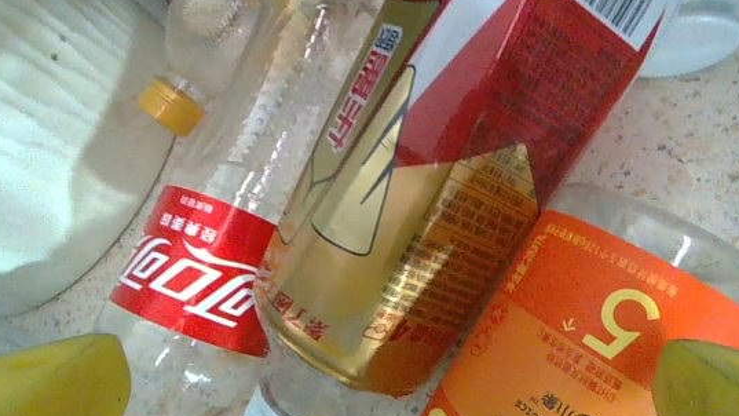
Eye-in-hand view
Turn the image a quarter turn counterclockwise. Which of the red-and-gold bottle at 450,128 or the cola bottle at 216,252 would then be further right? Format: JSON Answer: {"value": "the cola bottle"}
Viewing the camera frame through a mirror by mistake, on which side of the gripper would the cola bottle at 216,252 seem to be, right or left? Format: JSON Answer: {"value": "right"}
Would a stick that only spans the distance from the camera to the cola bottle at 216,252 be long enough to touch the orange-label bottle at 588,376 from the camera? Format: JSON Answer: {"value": "yes"}
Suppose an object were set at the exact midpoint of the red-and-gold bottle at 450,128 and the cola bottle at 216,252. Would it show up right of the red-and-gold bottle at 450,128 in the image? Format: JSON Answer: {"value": "no"}
